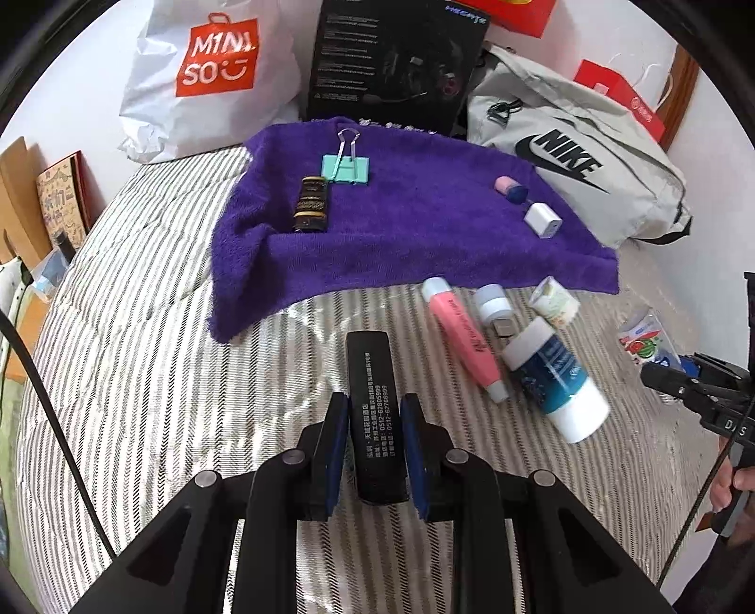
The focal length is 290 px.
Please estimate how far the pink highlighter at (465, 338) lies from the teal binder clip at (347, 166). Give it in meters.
0.185
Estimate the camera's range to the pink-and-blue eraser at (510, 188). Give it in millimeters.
275
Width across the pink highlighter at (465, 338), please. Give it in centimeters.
1.9
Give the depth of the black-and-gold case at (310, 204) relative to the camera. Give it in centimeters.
19.8
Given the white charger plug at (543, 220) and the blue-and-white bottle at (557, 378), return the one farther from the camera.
white charger plug
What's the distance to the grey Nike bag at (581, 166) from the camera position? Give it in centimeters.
26.4
